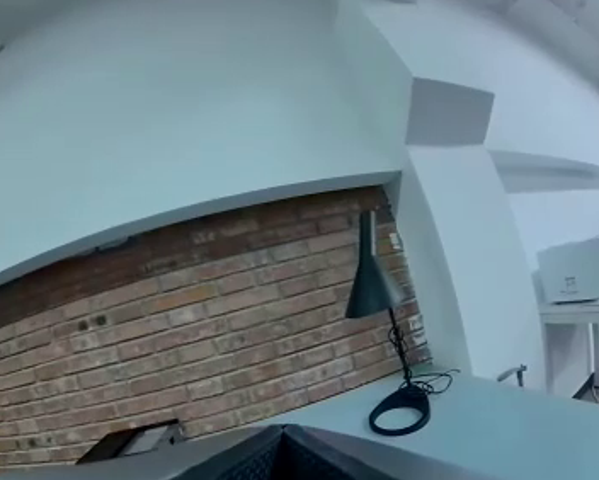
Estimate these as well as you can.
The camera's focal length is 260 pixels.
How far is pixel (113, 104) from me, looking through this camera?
73.0 cm

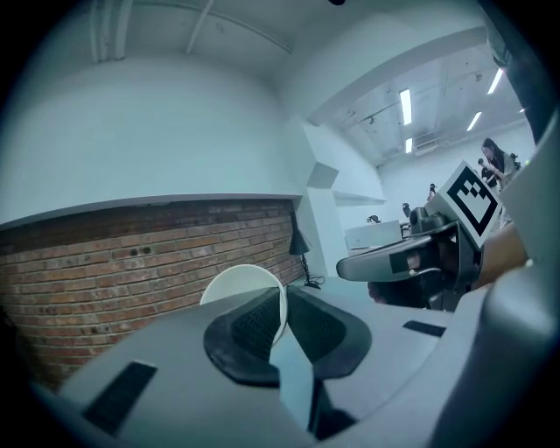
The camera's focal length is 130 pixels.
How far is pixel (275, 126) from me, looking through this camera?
107.2 cm

